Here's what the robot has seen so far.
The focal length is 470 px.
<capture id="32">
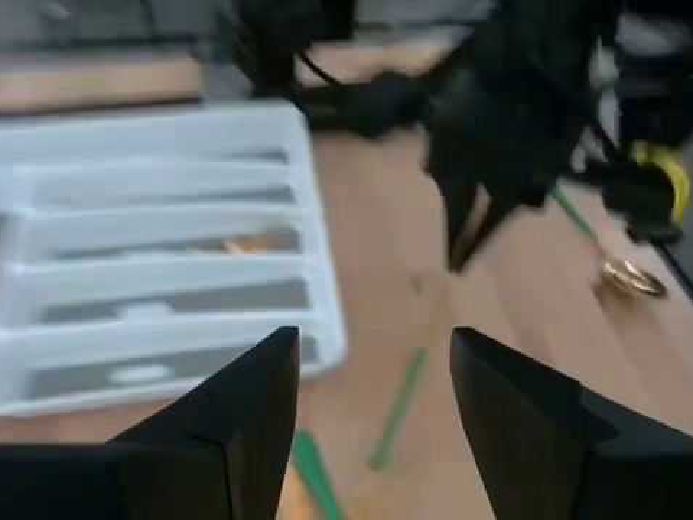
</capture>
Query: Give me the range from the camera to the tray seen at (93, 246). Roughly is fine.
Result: 420 millimetres
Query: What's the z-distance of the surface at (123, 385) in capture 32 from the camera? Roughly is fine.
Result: 349 millimetres
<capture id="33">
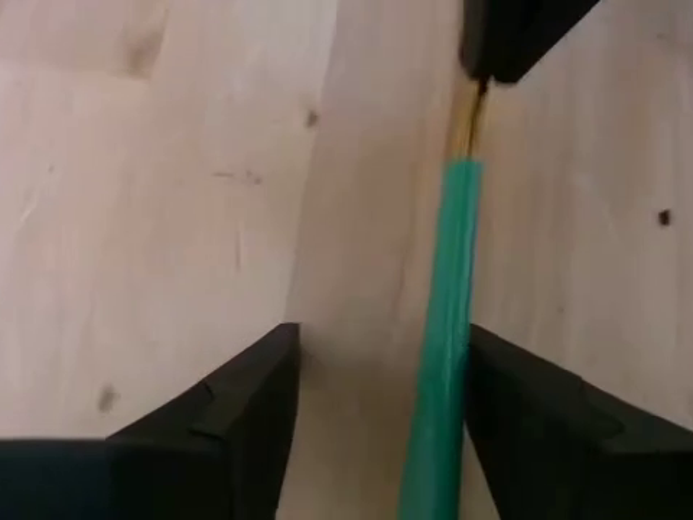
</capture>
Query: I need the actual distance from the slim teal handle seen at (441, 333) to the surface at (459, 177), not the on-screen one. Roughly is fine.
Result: 39 millimetres
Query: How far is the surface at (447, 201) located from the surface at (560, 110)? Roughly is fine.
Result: 45 millimetres
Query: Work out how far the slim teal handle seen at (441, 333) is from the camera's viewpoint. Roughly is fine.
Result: 104 millimetres
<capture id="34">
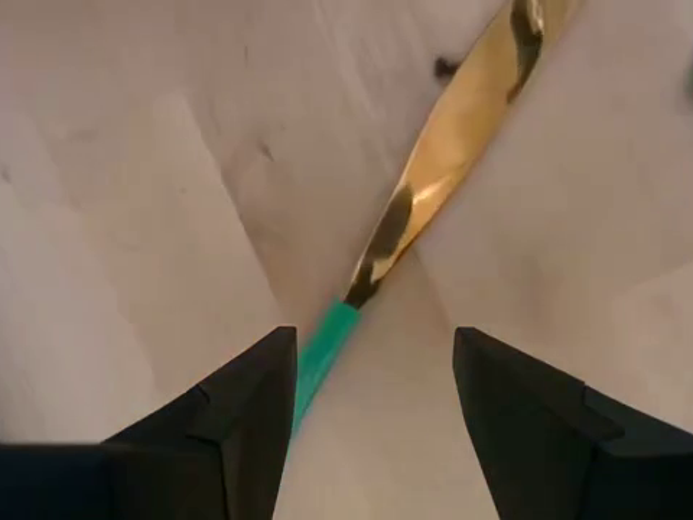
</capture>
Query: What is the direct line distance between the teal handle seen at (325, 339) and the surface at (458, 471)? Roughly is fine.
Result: 60 millimetres
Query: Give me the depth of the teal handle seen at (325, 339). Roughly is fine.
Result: 147 millimetres
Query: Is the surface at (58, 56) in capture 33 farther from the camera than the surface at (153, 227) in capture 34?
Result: no
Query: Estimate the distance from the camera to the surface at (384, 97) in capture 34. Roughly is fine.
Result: 144 millimetres
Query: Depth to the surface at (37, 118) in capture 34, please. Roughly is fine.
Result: 149 millimetres
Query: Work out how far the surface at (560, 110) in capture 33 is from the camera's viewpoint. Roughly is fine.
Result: 129 millimetres
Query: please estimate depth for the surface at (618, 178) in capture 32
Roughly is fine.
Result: 226 millimetres
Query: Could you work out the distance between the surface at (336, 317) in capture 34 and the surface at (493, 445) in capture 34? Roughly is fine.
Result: 71 millimetres
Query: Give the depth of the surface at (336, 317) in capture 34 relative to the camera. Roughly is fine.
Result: 147 millimetres
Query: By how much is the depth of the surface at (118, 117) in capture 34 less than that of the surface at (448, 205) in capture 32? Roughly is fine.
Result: 133 millimetres
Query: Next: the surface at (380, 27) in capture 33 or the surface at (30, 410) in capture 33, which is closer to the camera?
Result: the surface at (30, 410) in capture 33
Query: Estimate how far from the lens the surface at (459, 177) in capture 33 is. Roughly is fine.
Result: 116 millimetres
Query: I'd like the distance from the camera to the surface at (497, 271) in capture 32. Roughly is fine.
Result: 441 millimetres
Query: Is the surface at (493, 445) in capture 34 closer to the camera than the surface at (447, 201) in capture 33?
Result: yes
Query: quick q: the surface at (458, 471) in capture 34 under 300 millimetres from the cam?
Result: yes
